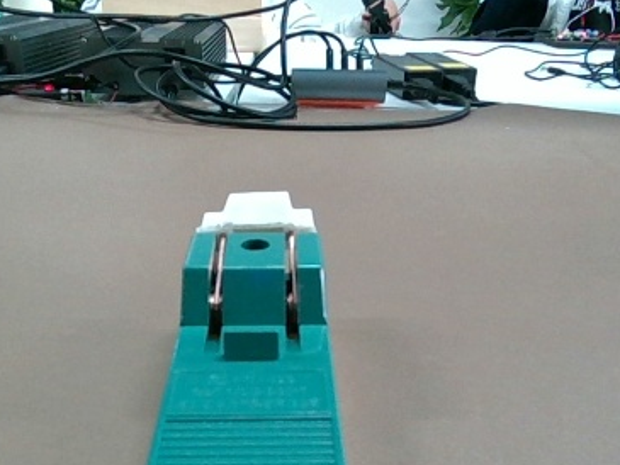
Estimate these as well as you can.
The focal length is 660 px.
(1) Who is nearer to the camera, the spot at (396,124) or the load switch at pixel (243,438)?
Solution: load switch at pixel (243,438)
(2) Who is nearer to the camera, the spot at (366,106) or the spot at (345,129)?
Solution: spot at (345,129)
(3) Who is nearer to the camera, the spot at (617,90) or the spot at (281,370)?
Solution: spot at (281,370)
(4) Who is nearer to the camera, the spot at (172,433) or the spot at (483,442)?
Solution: spot at (172,433)
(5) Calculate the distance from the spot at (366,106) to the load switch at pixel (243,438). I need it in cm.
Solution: 54.5
